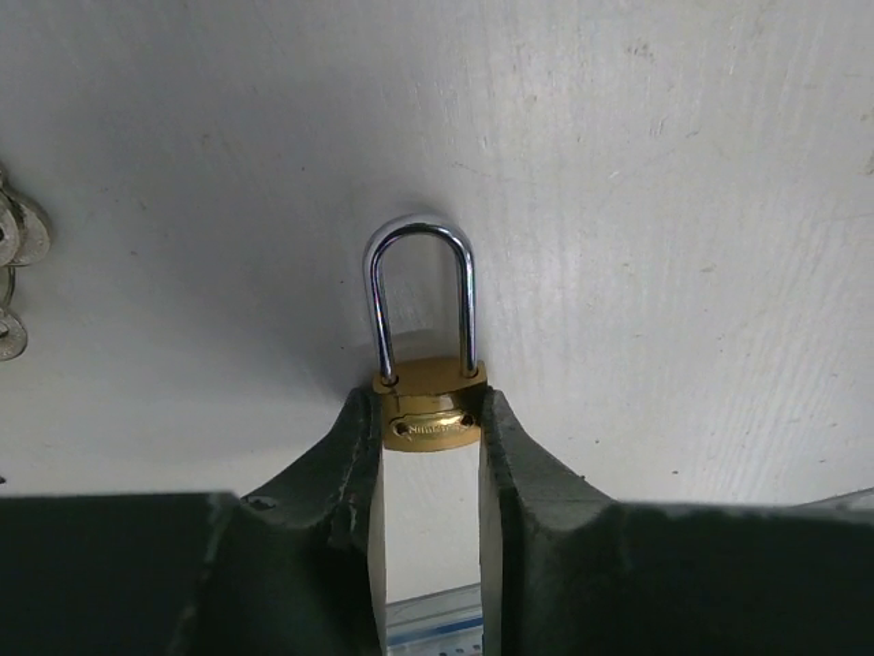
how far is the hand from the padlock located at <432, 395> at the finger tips about 0.014 m
